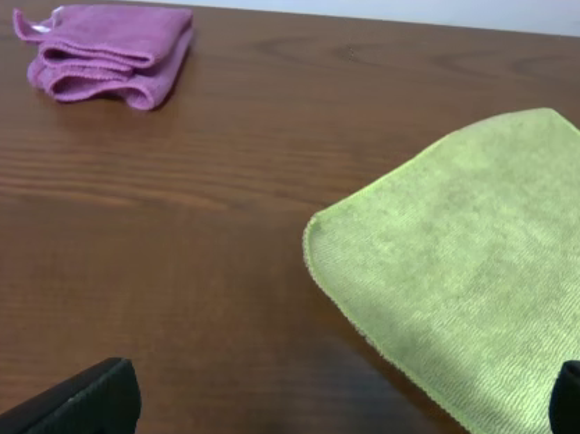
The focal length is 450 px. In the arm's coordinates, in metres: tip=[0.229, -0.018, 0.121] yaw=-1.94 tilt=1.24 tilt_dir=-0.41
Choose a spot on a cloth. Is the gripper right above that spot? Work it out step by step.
Cloth: pixel (113, 47)
Going straight down, the gripper lands: below the picture
Error right in the picture ≈ -0.177 m
Error up in the picture ≈ 0.316 m
Picture right, in the arm's axes = (cos(yaw), sin(yaw)) = (cos(-1.94), sin(-1.94)) = (-0.361, -0.933)
Picture up, in the arm's axes = (-sin(yaw), cos(yaw)) = (0.933, -0.361)
Move = error right × picture right + error up × picture up = -0.177 × (-0.361, -0.933) + 0.316 × (0.933, -0.361) = (0.359, 0.051) m
New position = tip + move = (0.229, -0.018) + (0.359, 0.051) = (0.588, 0.033) m
Distance to move = √(0.359² + 0.051²) = 0.363 m
Lined up (within 0.02 m)? 0.363 ≥ 0.02, so no
